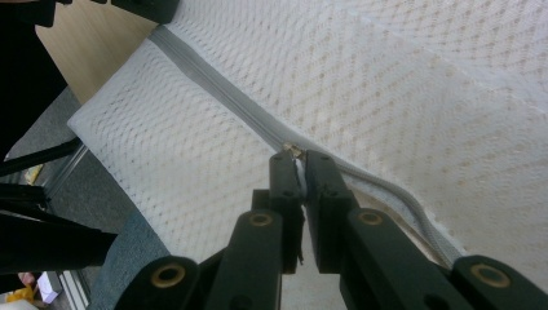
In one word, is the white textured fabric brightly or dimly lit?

Brightly

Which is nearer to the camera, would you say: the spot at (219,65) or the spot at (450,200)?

the spot at (450,200)

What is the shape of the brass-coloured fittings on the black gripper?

Round, ring-like

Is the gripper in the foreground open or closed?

The gripper is closed, or very nearly so, with its fingertips around the zip pull.

